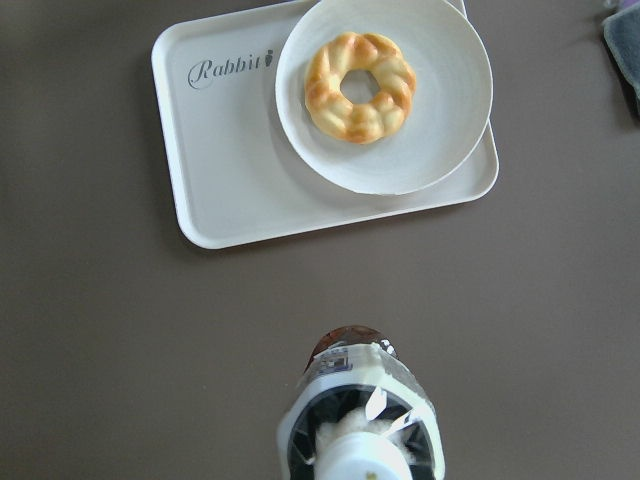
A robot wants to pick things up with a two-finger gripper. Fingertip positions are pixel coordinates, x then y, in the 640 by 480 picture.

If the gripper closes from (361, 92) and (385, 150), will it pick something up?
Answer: Yes

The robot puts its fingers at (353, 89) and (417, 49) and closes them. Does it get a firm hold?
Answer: Yes

